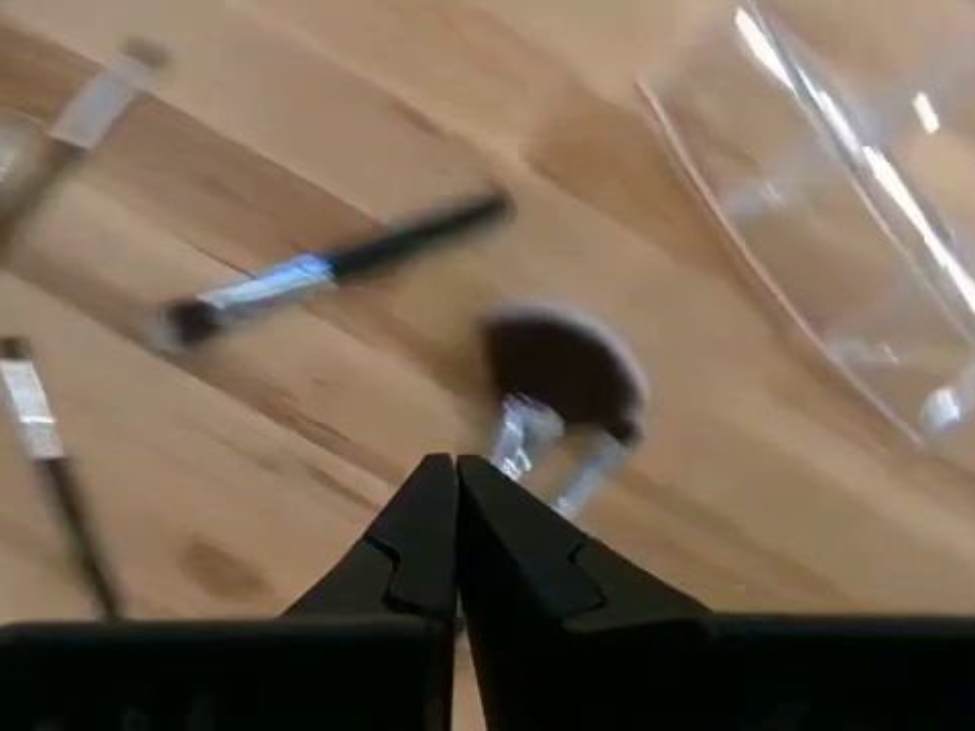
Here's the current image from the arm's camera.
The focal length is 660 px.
Input: Should the camera swing left or right to bring the silver ferrule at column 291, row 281 toward the centre of the view? Return JSON.
Output: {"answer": "left"}
Input: If a printed copy of the photo were rotated by 180 degrees twice, where would the silver ferrule be, right or left? Return JSON.
Output: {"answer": "left"}
